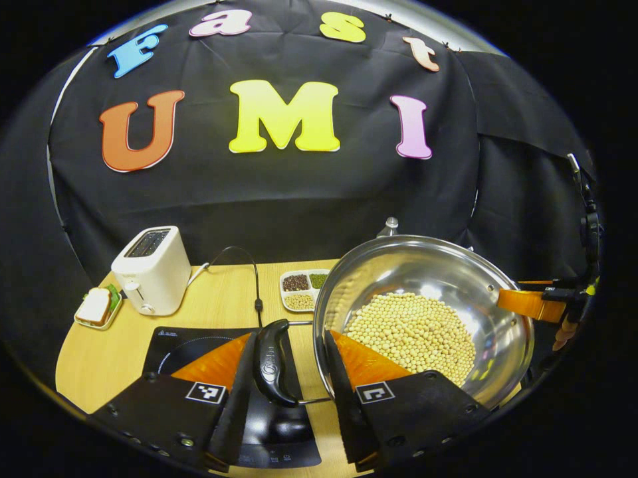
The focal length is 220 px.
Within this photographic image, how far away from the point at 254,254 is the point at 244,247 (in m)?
0.044

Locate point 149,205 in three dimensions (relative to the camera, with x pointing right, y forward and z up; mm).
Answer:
(-535, 510, 127)

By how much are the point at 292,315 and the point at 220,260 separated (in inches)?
14.08

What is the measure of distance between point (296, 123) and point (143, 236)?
571mm

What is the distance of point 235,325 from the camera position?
0.387 metres

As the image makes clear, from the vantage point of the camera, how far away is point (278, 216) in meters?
0.661

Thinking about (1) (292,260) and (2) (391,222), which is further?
(1) (292,260)

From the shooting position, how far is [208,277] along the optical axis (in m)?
0.520

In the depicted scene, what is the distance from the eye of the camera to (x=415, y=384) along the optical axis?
0.209 ft

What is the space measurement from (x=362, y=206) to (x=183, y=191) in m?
0.592

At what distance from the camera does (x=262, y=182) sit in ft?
2.008

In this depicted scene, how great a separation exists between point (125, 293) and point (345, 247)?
0.688m

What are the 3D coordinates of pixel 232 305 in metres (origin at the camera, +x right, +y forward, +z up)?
(-0.197, 0.441, -0.175)

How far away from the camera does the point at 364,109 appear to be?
58.3 cm

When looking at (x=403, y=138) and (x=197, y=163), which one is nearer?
(x=197, y=163)

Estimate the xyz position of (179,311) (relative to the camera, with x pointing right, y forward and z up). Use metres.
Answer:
(-0.319, 0.389, -0.193)

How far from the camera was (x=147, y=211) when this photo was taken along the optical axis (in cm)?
51.3

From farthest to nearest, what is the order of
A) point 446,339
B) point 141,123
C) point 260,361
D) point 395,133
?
point 395,133, point 141,123, point 446,339, point 260,361

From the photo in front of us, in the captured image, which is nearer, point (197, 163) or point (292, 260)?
point (197, 163)

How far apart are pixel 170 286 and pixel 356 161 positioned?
0.668m

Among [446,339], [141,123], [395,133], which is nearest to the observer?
[446,339]

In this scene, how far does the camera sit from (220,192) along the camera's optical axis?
589 millimetres

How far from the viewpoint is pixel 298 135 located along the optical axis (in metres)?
0.585
